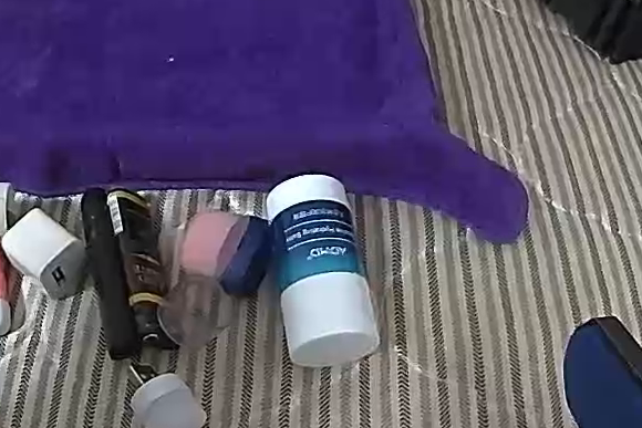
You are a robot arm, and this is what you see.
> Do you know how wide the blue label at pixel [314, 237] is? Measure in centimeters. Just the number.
3.3
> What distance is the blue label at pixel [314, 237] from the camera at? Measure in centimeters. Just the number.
26.9
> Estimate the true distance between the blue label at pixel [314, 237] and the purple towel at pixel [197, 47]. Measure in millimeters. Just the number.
166
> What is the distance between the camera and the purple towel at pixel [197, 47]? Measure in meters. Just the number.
0.394
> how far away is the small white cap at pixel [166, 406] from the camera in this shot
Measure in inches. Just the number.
9.3
